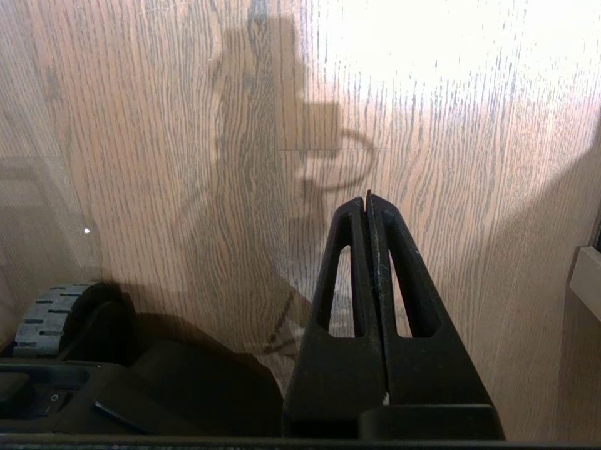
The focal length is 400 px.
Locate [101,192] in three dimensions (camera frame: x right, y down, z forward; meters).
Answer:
(-0.239, -0.039, 0.505)

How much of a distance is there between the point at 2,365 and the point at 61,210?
19.7cm

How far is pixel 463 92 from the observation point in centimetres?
42.0

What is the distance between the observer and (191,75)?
0.439m

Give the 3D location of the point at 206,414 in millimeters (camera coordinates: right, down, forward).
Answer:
(-99, 199, 430)

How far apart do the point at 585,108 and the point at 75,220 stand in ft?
2.012

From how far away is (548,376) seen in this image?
563mm

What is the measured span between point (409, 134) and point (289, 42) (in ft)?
0.525

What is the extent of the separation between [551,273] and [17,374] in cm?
59.6

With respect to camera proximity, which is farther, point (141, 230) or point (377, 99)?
point (141, 230)

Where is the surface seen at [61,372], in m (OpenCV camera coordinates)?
(-0.218, 0.134, 0.383)

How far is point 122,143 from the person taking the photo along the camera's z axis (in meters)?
0.477

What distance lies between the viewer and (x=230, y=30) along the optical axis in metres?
0.418

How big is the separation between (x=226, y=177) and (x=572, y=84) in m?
0.395

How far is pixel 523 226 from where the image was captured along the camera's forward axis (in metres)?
0.477

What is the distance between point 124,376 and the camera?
1.248ft

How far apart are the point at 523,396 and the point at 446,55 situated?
0.505 meters

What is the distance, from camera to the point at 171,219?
51.0cm

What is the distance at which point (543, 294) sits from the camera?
51.4 cm

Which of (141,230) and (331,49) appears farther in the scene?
(141,230)

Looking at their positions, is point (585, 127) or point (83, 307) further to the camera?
point (83, 307)
